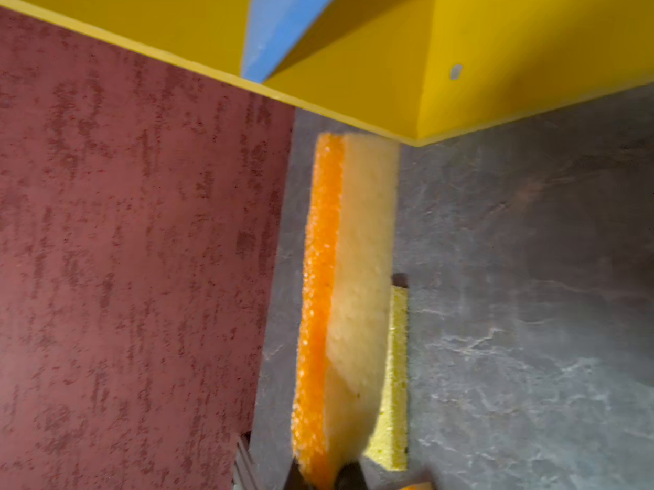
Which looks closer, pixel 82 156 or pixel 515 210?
pixel 515 210

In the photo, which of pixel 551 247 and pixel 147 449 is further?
pixel 147 449

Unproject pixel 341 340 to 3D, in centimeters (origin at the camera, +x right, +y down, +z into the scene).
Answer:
(0.3, 2.1, 8.2)

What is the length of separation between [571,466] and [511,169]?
14.2 centimetres

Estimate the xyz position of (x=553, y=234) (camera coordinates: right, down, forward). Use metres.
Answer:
(0.114, -0.005, 0.180)

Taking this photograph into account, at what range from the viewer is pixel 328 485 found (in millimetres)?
74

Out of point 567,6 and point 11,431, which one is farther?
point 11,431

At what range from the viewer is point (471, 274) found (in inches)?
8.68

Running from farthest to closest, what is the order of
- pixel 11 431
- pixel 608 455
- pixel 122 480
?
pixel 122 480, pixel 11 431, pixel 608 455

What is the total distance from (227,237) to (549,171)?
0.477m

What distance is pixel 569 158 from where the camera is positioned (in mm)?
178

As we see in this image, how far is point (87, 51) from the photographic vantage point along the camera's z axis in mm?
475

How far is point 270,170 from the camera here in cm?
60.1

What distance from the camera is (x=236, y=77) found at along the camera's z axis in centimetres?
20.7

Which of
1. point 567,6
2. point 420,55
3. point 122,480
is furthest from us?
point 122,480

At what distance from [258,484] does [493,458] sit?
1.343ft

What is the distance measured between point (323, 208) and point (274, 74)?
15.7 cm

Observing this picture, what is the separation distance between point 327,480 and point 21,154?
1.849 feet

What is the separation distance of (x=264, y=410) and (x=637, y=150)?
1.607 feet

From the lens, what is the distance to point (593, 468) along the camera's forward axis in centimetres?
15.1

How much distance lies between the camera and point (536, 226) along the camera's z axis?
0.188m

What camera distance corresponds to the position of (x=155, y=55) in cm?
19.2

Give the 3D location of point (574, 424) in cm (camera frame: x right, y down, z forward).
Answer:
(11.2, 7.6, 16.0)
